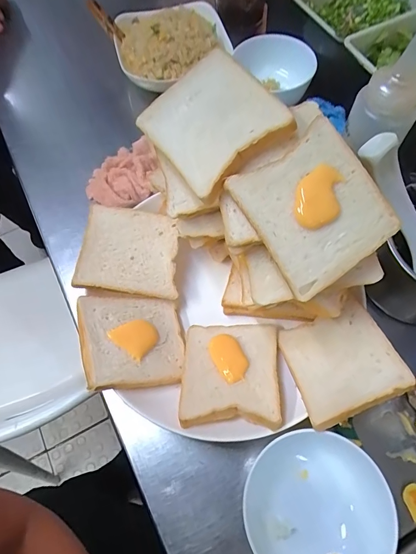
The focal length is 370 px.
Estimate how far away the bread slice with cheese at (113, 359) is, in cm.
32.9
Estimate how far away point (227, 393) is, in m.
0.316
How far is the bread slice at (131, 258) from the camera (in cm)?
35.3
